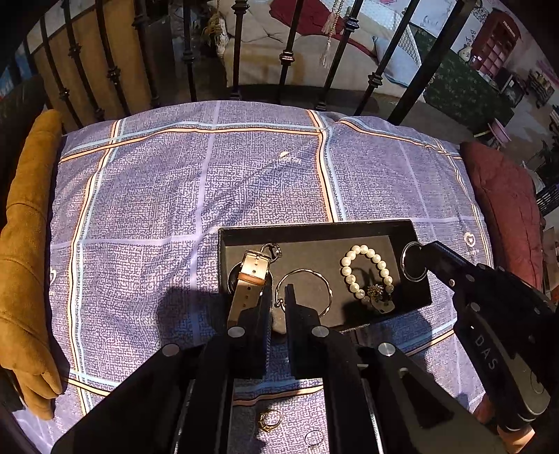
[request] does the dark brooch at x=377, y=292 sit further than 15 inches away from the lens
(yes/no)
[reply] No.
[request] The black open box at x=314, y=232: how much farther than the watch at x=250, y=276? Roughly is fine.
[reply] 2 inches.
[request] What's the depth of the black iron headboard at x=287, y=59 in this frame? Roughly is fine.
[reply] 14 inches.
[request] From this vantage point, how far off is the spot at x=414, y=325? Roughly is fine.
[reply] 8 inches.
